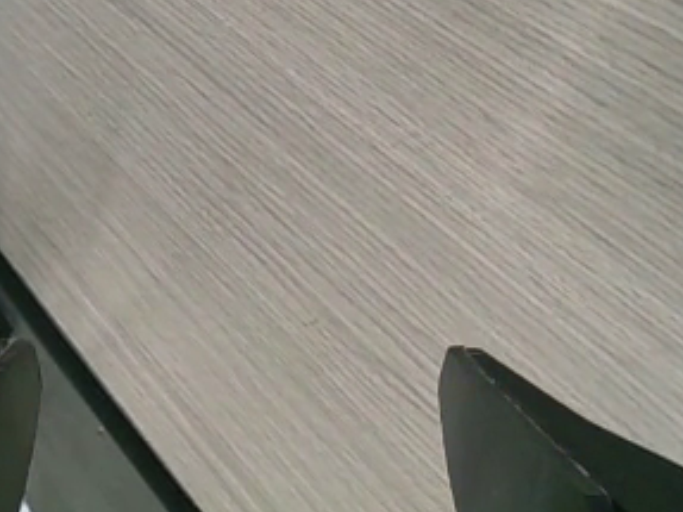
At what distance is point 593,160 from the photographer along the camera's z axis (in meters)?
0.223

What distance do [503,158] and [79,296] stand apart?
23.5 cm

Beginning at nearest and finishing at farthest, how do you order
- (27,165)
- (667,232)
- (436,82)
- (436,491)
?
(667,232), (436,82), (436,491), (27,165)

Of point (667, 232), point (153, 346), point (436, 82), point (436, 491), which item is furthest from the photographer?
point (153, 346)

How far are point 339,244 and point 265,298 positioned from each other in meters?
0.043

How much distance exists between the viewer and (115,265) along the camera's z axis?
0.382m

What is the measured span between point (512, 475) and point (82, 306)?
0.327 metres

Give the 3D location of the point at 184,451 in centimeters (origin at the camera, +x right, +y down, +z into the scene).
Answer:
(-6.4, 7.9, 37.4)

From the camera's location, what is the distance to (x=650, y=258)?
0.219 meters

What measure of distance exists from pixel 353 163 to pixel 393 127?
0.019 meters

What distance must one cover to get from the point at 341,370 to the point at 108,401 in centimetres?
16.3

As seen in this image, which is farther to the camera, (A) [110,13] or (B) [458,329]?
(A) [110,13]

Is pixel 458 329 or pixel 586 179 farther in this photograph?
pixel 458 329

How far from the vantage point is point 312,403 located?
31.1 centimetres

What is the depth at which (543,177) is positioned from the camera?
0.233m

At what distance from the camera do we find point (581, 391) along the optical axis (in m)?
0.239

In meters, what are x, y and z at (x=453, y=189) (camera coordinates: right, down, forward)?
(0.029, -0.018, 0.253)

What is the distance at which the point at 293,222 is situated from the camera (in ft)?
0.981

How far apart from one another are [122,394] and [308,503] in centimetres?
11.4

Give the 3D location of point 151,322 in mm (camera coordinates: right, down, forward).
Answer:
(-77, 27, 372)

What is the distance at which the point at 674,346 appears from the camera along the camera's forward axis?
21.9 centimetres

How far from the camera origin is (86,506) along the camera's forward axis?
1.444 ft

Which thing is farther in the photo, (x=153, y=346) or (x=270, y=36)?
(x=153, y=346)
